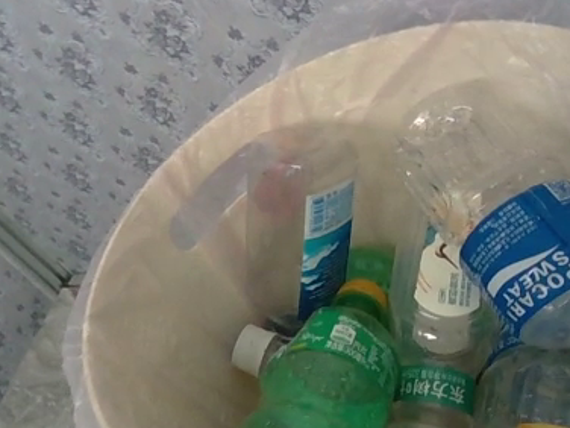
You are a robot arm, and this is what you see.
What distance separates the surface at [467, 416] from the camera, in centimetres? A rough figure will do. 30 cm
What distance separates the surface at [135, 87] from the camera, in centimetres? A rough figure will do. 56 cm
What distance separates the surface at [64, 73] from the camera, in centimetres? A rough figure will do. 57 cm
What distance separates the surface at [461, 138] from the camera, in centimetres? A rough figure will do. 31 cm
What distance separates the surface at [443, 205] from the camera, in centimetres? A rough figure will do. 30 cm
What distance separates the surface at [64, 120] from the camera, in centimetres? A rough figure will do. 62 cm
